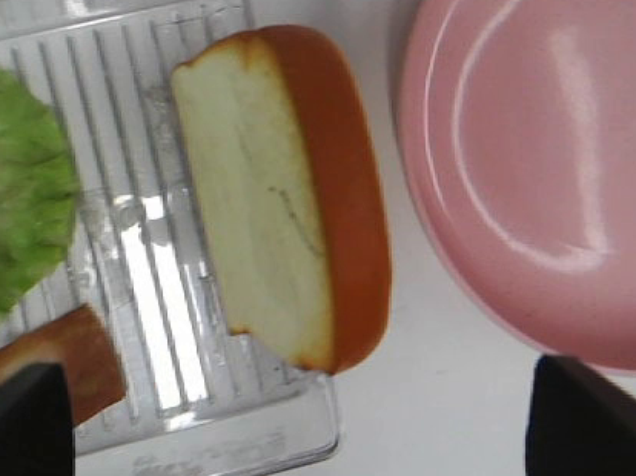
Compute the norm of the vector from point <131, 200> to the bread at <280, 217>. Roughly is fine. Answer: 121mm
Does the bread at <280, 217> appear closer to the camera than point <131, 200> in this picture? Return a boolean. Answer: true
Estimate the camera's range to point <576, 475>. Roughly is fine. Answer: 106mm
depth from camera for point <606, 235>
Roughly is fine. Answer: 327mm
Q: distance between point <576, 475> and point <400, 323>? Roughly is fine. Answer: 222mm
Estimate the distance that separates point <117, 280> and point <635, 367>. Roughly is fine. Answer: 212mm
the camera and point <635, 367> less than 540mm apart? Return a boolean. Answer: true
